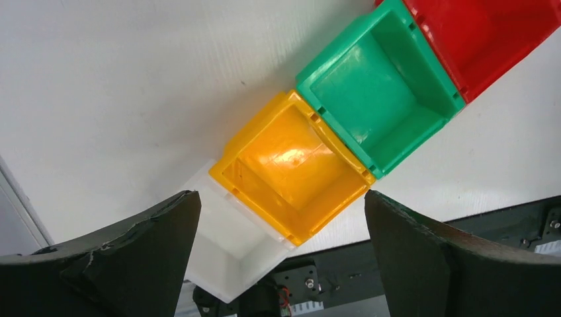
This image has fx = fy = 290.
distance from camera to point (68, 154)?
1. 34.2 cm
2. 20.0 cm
1
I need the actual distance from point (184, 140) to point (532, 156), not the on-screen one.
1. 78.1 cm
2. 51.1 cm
2
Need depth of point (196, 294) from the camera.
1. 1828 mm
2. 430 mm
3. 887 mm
2
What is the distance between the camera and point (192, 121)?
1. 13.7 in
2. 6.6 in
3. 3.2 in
1
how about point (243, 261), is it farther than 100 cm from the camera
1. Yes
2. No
2
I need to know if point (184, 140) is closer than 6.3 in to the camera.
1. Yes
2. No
2
